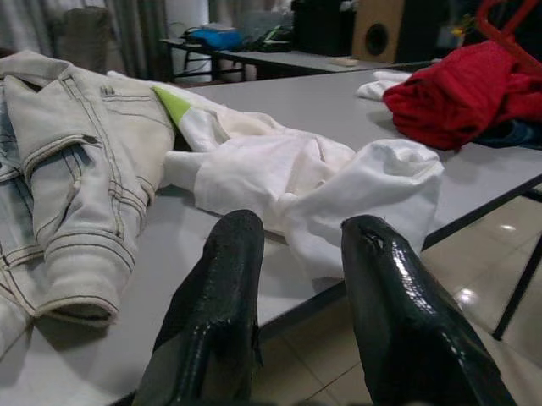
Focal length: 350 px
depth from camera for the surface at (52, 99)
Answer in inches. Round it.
Around 9 inches.
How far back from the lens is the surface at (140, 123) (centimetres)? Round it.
Close to 33 centimetres.
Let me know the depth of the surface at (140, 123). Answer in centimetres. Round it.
33 centimetres from the camera.
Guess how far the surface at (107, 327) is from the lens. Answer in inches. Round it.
It's 8 inches away.
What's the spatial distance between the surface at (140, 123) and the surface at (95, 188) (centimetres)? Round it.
It comes to 17 centimetres.
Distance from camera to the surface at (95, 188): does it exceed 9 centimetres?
Yes.
